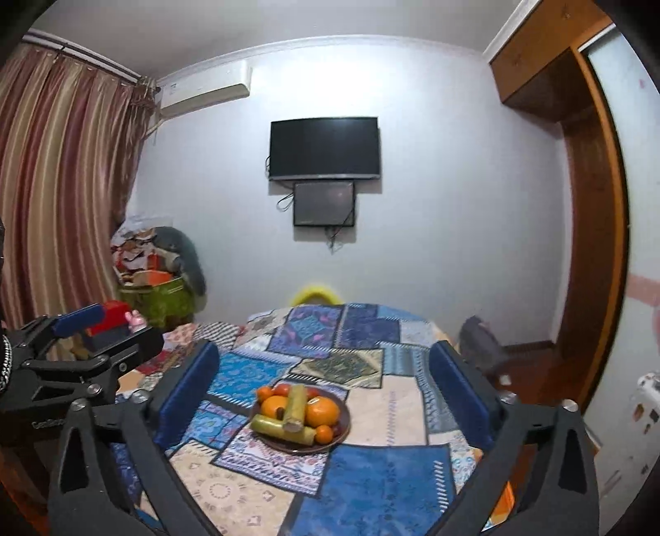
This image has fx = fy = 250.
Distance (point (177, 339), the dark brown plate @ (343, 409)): 1.04 m
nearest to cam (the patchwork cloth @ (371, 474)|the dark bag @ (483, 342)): the patchwork cloth
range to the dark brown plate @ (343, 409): 0.47 m
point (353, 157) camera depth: 1.51 m
